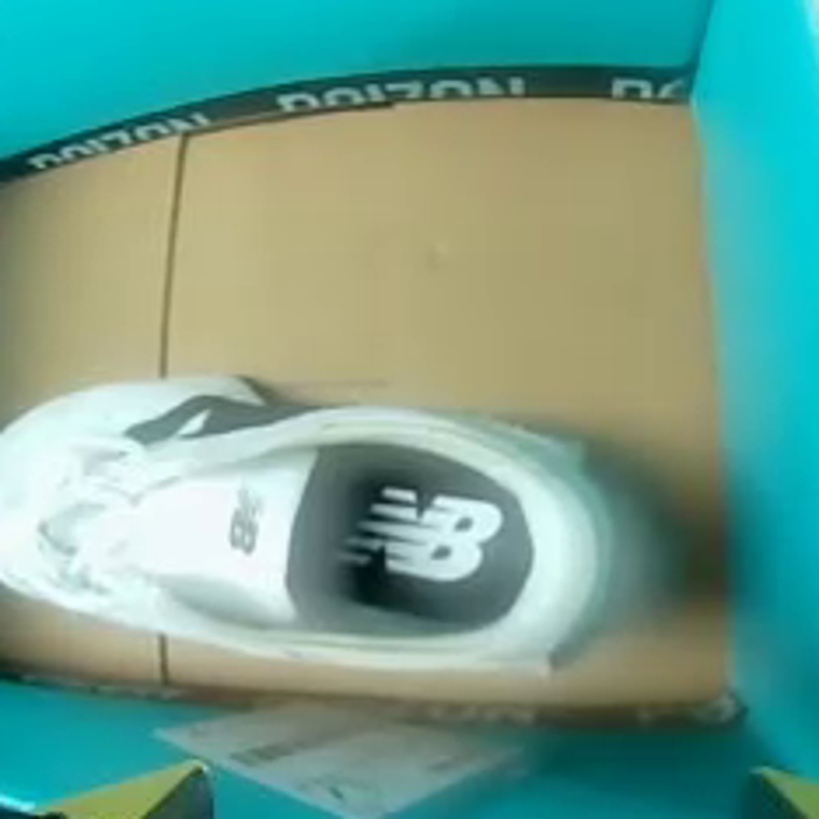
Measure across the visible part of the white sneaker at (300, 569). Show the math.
Physical span ≈ 8.0 cm
Edges: (287, 655), (326, 410)
Apparent span = √((326 − 287)² + (655 − 410)²) = 248 px
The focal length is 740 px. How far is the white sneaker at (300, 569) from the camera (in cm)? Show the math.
Depth = focal length × physical span ÷ apparent span = 740 × 8.0 ÷ 248 = 23.9 cm
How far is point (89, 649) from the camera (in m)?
0.327
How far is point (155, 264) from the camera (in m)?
0.323
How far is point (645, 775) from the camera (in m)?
0.217
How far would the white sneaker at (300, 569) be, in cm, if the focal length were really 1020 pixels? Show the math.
Depth = focal length × physical span ÷ apparent span = 1020 × 8.0 ÷ 248 = 32.9 cm
